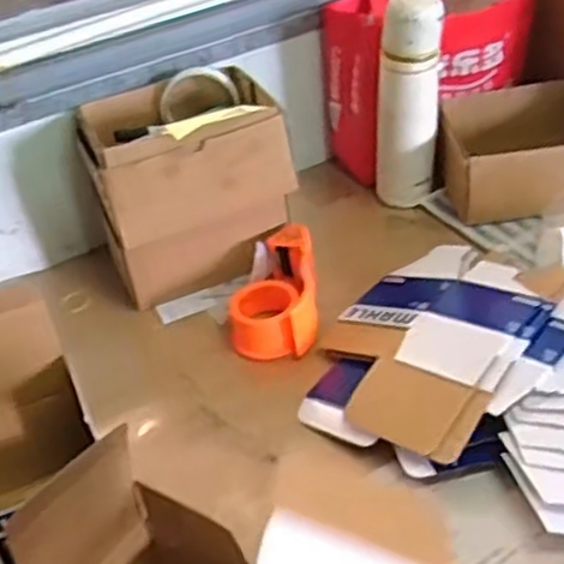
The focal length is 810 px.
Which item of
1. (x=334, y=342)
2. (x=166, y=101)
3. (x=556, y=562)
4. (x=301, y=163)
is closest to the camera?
(x=556, y=562)

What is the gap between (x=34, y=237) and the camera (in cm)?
91.5

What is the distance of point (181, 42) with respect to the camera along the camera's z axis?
88.5 cm

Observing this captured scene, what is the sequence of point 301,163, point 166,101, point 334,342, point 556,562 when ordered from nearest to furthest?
point 556,562 → point 334,342 → point 166,101 → point 301,163

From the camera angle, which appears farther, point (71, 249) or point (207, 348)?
point (71, 249)

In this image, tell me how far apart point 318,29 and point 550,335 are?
0.47m

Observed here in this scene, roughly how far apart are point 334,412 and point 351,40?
0.44 m

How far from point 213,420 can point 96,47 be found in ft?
1.33

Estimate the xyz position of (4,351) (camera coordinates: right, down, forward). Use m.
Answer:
(-0.211, 0.053, 0.615)

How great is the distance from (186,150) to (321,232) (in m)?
0.29

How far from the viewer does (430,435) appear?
66.6 cm

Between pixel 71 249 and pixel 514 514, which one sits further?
pixel 71 249

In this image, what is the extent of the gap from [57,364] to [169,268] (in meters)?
0.24

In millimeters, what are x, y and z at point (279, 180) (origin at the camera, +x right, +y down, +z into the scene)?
(-3, -104, 834)

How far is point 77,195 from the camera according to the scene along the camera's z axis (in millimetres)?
906

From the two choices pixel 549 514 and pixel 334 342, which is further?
pixel 334 342

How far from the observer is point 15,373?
62.2 cm

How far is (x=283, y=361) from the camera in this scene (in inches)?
31.13

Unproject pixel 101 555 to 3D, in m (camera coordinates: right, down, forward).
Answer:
(-0.117, 0.177, 0.522)

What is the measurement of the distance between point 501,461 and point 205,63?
53.1 cm

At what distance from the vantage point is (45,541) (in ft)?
1.61

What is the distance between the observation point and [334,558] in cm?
35.4

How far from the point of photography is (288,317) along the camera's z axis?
2.575 feet
